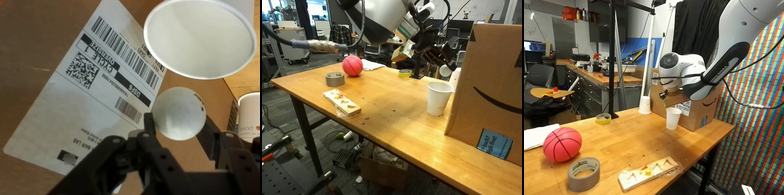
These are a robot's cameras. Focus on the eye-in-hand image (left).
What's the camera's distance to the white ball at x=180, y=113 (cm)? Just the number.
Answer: 14.6
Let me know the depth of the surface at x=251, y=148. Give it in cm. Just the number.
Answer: 11.6
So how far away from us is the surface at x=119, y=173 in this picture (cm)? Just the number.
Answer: 11.7
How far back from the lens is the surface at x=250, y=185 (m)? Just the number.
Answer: 0.074
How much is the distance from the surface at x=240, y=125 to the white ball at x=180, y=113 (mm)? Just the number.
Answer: 256
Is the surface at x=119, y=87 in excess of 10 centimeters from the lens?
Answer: Yep
